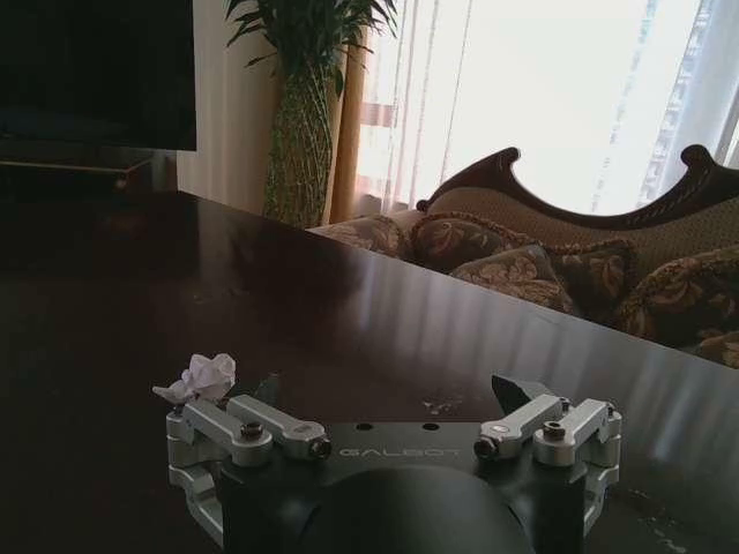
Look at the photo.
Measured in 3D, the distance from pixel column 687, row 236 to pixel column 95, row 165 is 2.43 m.
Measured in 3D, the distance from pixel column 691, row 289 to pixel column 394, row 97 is 1.86 m.
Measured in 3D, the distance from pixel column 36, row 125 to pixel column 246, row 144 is 1.06 m.
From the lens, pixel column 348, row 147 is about 2.69 m away.
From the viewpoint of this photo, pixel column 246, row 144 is 2.76 m away.
